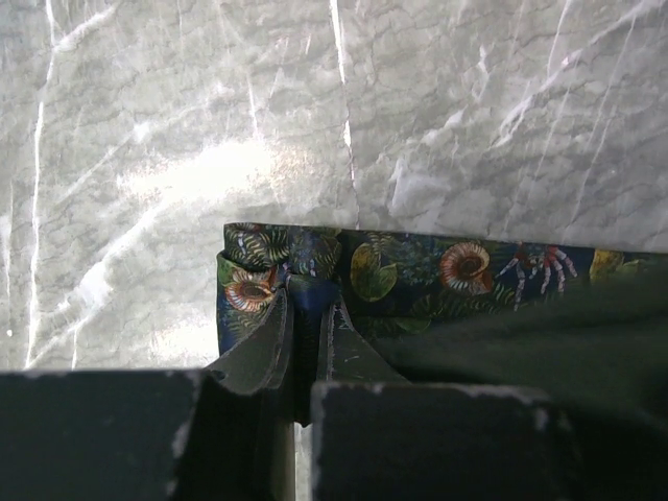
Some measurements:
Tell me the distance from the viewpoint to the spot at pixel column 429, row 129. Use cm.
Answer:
15.8 centimeters
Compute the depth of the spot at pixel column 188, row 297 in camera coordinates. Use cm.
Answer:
17.2 centimeters
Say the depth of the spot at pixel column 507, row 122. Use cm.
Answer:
15.6 centimeters
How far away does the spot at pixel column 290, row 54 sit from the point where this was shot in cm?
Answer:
15.6 centimeters
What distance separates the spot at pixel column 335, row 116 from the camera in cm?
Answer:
15.8 centimeters
